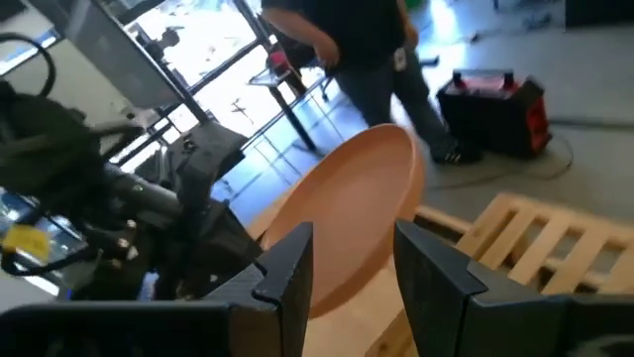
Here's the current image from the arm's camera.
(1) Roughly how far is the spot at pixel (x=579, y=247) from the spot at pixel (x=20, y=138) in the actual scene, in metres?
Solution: 0.415 metres
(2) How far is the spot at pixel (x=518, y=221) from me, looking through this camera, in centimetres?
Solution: 30.2 centimetres
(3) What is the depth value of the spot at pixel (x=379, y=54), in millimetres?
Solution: 1255 millimetres
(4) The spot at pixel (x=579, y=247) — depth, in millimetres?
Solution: 258 millimetres
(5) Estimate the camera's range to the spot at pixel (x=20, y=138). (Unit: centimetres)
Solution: 20.5 centimetres
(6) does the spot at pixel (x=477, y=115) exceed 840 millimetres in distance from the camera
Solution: yes
